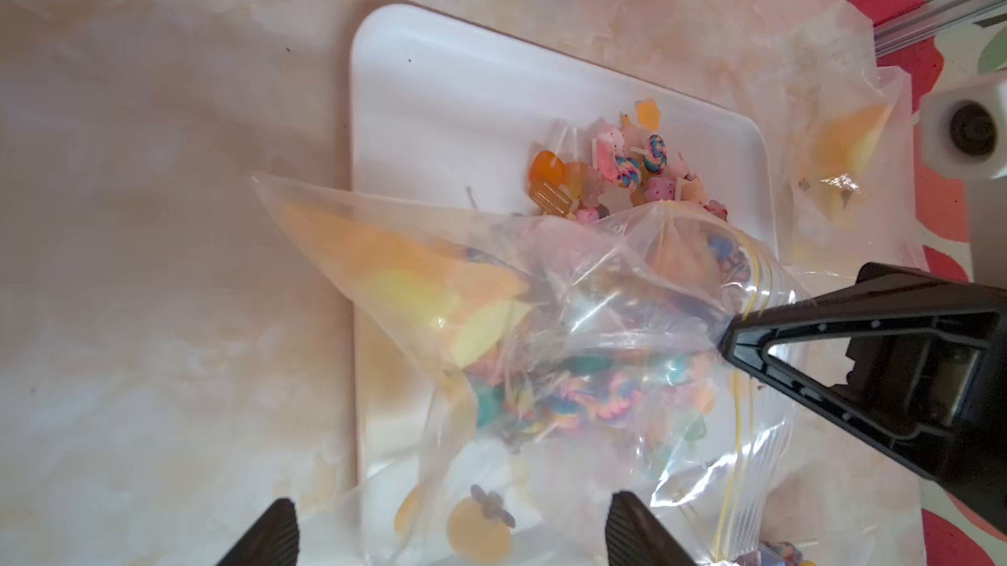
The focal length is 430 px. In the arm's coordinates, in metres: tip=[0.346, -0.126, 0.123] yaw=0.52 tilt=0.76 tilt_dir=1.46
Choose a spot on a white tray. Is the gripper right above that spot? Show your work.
White tray: at (464, 96)
Going straight down, the gripper lands at: (327, 423)
Error right in the image ~ 0.070 m
Error up in the image ~ 0.160 m
Image right, in the arm's axes = (cos(yaw), sin(yaw)) = (cos(0.52), sin(0.52)) = (0.868, 0.497)
Image up, in the arm's axes = (-sin(yaw), cos(yaw)) = (-0.497, 0.868)
Move = error right * image right + error up * image up = 0.070 * (0.868, 0.497) + 0.160 * (-0.497, 0.868) = (-0.019, 0.174) m
Goal = tip + move = (0.346, -0.126) + (-0.019, 0.174) = (0.327, 0.048) m
Length of the move = sqrt((-0.019)**2 + 0.174**2) = 0.175 m
Lined up (within 0.02 m)? 0.175 >= 0.02, so no
